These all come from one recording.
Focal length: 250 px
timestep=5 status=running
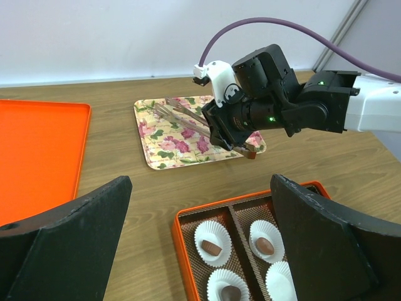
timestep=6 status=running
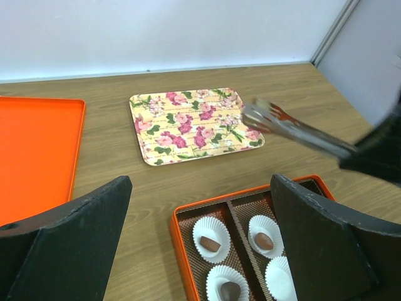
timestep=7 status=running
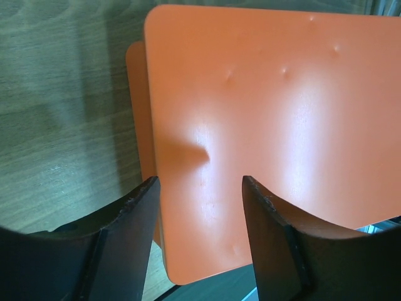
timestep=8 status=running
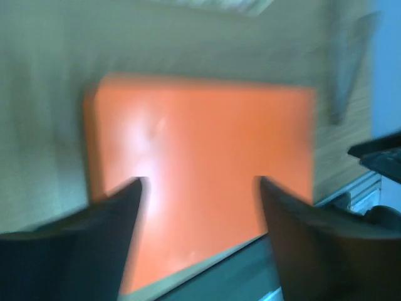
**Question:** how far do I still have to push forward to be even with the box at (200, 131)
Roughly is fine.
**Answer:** Something like 107 mm.

